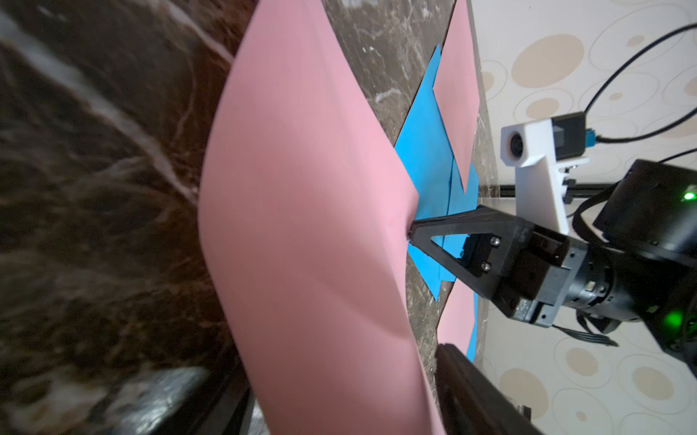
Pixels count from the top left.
jaw tip to the pink sheet at pixel (x=456, y=323) distance - 34.3 cm
lateral correction for the pink paper at pixel (x=456, y=89) - right
fingers-to-pink paper at pixel (x=456, y=89) vertical offset, gripper frame - 8.4 cm up
forward reach from fingertips to the pink paper at pixel (x=456, y=89) - 29.2 cm
